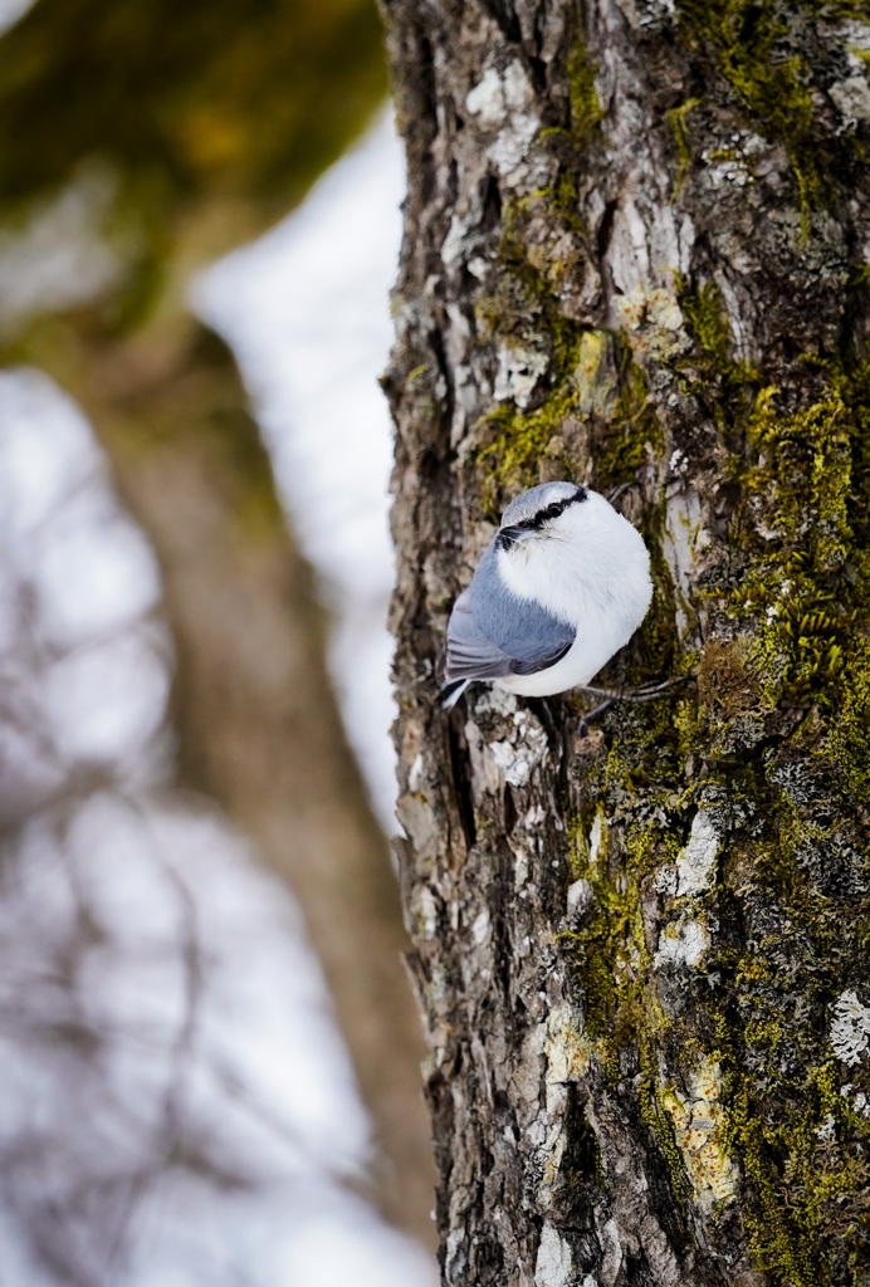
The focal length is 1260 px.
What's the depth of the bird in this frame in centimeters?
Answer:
51 centimeters
